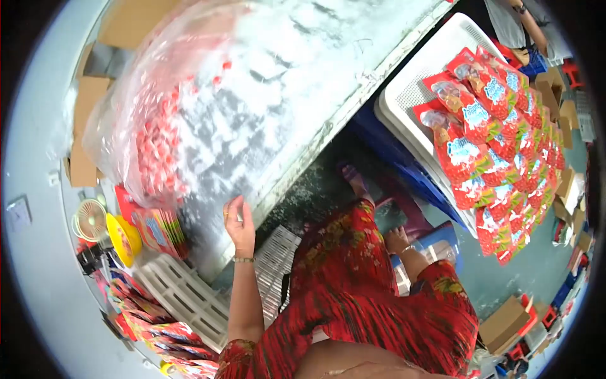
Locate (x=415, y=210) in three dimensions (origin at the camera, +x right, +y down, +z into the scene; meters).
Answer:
(0.444, 0.086, 0.686)

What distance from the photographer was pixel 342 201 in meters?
1.010

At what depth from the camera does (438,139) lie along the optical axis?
355 millimetres

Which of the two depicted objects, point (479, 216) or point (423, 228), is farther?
point (423, 228)

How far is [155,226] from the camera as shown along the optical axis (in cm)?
42.5

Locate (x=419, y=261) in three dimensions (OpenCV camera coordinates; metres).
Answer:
(0.252, 0.157, 0.348)

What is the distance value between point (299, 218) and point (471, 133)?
0.950 meters

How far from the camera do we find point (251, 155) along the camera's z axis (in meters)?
0.397

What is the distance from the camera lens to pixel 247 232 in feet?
1.198

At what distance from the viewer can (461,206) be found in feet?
1.088

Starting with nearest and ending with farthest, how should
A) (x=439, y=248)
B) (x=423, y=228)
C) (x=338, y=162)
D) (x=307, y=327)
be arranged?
(x=307, y=327) < (x=439, y=248) < (x=423, y=228) < (x=338, y=162)

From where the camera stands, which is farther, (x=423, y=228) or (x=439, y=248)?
(x=423, y=228)

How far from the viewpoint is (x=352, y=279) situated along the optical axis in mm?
437

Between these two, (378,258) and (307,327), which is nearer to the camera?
(307,327)

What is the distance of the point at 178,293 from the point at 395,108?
2.327 ft

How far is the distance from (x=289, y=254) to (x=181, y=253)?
22.59 inches

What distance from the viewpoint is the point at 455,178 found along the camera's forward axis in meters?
0.327

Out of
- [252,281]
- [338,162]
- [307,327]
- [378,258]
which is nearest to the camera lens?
[307,327]

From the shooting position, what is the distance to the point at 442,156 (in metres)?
0.348

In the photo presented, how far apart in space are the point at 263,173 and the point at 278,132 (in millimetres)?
91

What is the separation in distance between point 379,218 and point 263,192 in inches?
31.20

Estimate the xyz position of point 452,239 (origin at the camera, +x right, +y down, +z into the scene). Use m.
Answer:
(0.500, 0.170, 0.497)

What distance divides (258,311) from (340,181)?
77.8cm
